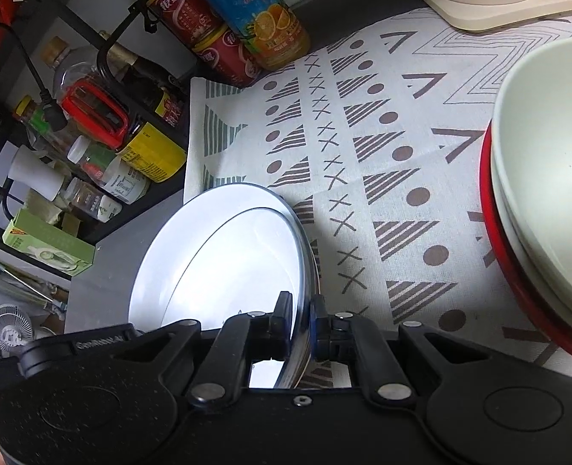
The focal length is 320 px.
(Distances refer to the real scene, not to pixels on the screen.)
- distance from the spot at [447, 192] to the spot at [44, 300]: 60 inches
- camera range to the spot at [535, 149]: 5 inches
- the spot at [230, 329] depth value: 3 inches
- depth margin the spot at [177, 100] over the spot at [415, 242]: 6 inches
- distance from camera to the spot at [432, 354]: 3 inches
- the spot at [44, 300] to the spot at [447, 192] depth separation: 35 inches
- true distance the spot at [432, 354] to the spot at [177, 100]: 15 inches
- estimated 3D distance, the spot at [415, 242] to the spot at [535, 149]: 4 inches
